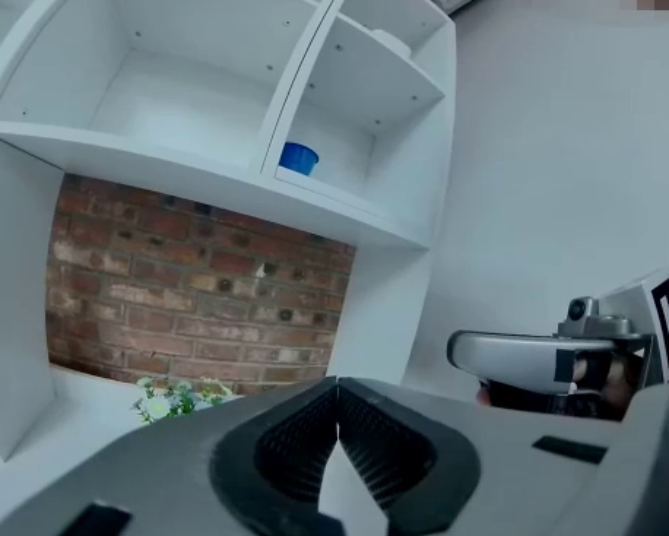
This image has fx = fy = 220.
What distance is the shelf at pixel 167,168 from the camera at? Answer in a sentence.
The estimated depth of the shelf at pixel 167,168 from the camera is 217 mm.
Give an estimate of the distance between pixel 349,475 and the blue cup at pixel 298,159. Answer in a sentence.
Going straight from pixel 349,475 to the blue cup at pixel 298,159 covers 639 mm.
What's the range from the camera to pixel 453,194? Tell me briefly.
The photo places pixel 453,194 at a depth of 696 mm.
From where this photo was taken, how far away is the blue cup at pixel 298,159? Answer in a sentence.
In camera coordinates, the blue cup at pixel 298,159 has a depth of 334 mm.
